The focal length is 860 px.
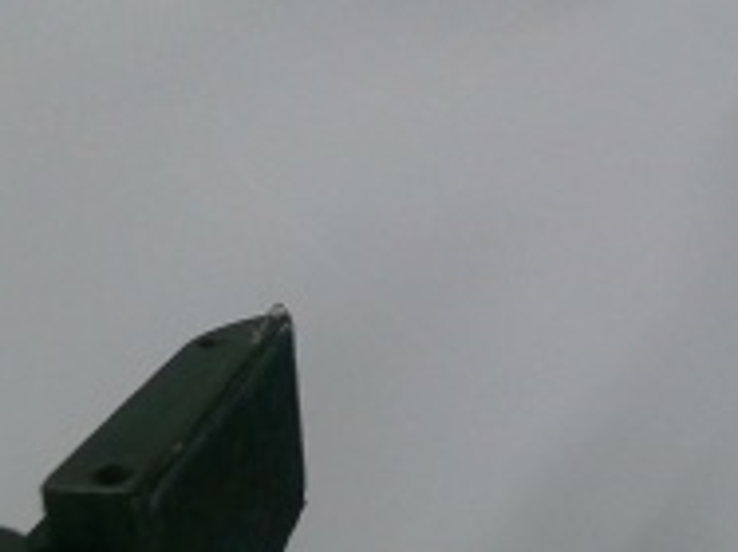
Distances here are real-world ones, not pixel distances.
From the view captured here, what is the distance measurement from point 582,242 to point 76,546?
180 mm

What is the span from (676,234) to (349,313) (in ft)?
0.298

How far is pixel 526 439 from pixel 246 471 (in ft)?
0.391

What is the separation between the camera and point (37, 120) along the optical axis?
0.321 metres

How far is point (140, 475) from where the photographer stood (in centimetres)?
7.1

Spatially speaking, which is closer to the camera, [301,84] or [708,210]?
[708,210]

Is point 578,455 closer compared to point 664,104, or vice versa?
point 578,455

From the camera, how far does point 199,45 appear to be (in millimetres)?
331

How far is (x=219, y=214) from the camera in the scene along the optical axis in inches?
10.58

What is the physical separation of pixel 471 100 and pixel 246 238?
0.275ft

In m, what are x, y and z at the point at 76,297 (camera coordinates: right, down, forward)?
(-0.081, 0.007, 0.260)

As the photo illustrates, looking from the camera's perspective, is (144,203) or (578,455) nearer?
(578,455)

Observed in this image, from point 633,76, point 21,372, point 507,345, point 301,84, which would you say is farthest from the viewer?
point 301,84

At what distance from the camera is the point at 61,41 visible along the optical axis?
352 millimetres

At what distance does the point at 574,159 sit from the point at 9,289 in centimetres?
16.8

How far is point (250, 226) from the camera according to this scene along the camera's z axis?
0.262 meters

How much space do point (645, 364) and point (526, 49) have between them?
133 mm

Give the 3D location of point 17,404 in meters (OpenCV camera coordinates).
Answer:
(-0.089, 0.034, 0.239)

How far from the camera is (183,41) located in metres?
0.334

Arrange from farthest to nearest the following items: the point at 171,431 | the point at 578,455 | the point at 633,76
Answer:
1. the point at 633,76
2. the point at 578,455
3. the point at 171,431

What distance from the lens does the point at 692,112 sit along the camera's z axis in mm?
251

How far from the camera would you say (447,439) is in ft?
0.657

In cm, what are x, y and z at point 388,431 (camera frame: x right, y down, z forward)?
(0.5, 3.7, 20.6)
